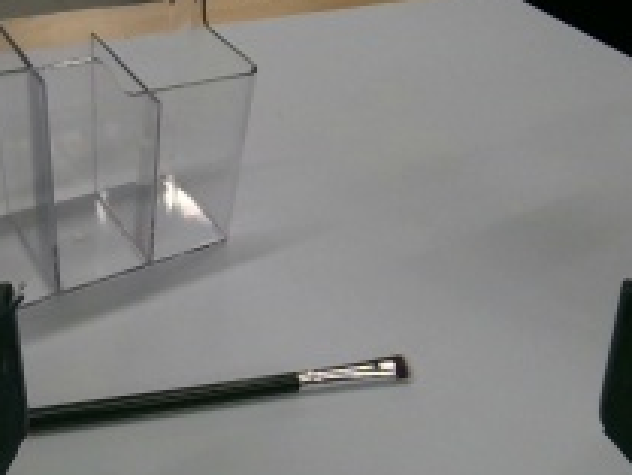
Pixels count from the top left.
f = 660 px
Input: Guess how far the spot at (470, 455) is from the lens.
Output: 24.2 centimetres
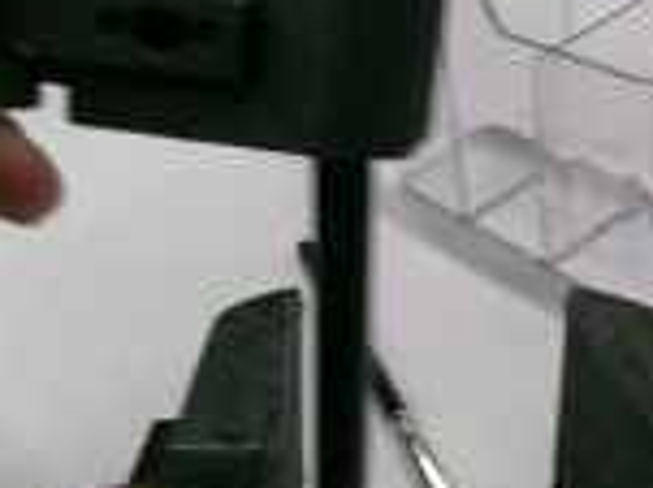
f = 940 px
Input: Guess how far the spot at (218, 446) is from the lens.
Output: 7.5 centimetres
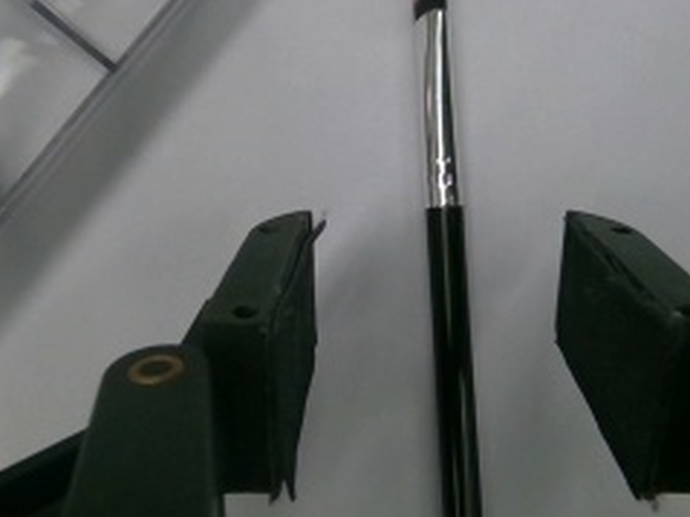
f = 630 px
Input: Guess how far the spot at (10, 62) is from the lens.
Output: 13.7 centimetres
